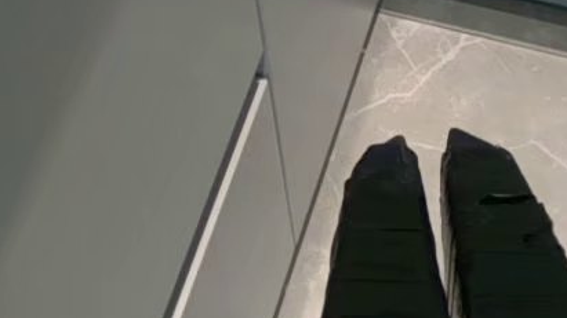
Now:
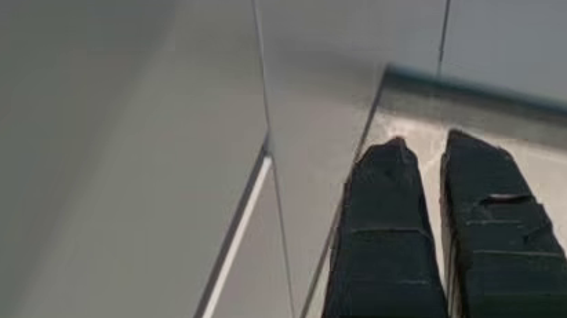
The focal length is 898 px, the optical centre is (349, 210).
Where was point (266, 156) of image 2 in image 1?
[262, 77]
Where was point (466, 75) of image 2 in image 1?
out of view
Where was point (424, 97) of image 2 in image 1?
out of view
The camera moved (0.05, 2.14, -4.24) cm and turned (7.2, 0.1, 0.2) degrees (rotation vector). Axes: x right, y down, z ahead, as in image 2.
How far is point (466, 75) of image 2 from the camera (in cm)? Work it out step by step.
Match in image 1: out of view, so can't triangulate
Depth by eye ≈ 100.2 cm
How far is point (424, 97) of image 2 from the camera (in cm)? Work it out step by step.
Match in image 1: out of view, so can't triangulate
Depth by eye ≈ 107.1 cm
